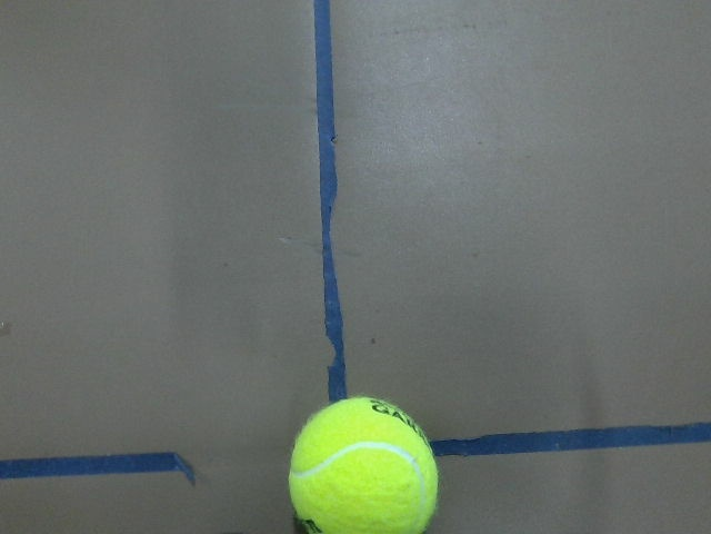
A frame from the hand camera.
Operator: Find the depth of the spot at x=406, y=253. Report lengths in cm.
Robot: Around 29.5 centimetres.
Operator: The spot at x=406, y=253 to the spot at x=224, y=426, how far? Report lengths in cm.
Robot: Around 14.0 centimetres.
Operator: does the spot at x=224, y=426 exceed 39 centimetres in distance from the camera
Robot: Nope.
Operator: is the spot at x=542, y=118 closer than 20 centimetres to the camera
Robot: Nope.
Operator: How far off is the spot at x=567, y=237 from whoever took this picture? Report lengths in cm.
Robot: Around 29.0 centimetres.
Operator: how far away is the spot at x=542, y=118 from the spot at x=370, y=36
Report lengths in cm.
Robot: Around 11.7 centimetres.
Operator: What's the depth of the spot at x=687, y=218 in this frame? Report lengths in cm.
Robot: Around 28.8 centimetres.
